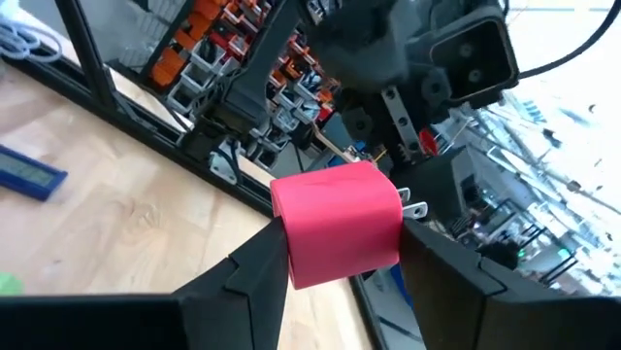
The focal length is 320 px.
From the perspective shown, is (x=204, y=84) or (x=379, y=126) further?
(x=204, y=84)

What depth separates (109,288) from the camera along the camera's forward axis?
0.273 meters

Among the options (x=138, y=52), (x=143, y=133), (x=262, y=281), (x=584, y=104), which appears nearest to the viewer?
(x=262, y=281)

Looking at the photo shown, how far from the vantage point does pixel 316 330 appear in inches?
16.89

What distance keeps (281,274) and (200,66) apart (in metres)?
2.355

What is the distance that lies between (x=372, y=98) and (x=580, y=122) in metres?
4.824

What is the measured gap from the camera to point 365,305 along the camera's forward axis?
55.2cm

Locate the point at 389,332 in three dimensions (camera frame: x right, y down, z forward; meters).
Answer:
(0.608, 1.216, 2.443)

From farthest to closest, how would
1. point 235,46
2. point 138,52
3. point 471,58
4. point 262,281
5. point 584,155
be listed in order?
1. point 584,155
2. point 138,52
3. point 235,46
4. point 471,58
5. point 262,281

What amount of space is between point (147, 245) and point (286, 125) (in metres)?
1.901

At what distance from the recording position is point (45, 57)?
16.41 inches

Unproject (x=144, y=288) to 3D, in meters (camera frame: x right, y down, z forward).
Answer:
(-0.160, 0.106, 0.296)

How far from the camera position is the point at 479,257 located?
0.241 ft

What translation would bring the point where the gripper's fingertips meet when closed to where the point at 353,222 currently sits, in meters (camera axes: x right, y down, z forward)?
(0.002, -0.005, -0.013)

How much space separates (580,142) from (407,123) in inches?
195.51

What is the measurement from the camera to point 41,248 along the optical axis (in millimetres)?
259

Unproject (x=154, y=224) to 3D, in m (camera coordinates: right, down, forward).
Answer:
(-0.186, 0.056, 0.369)

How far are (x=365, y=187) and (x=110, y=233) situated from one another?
1.030 ft

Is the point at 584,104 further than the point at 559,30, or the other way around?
the point at 584,104

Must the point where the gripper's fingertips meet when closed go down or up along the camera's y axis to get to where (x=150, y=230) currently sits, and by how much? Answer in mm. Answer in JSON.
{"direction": "down", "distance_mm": 43}

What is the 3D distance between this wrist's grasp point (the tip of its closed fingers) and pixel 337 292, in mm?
472

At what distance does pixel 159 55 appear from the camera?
2.267m

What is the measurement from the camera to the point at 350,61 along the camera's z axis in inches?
6.06

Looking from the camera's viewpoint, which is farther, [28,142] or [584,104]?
[584,104]

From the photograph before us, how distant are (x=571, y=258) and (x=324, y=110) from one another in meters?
3.846

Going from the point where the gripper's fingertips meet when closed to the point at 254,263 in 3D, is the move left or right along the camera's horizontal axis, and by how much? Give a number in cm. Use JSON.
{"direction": "left", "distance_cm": 2.4}

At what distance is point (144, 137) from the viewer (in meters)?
0.471
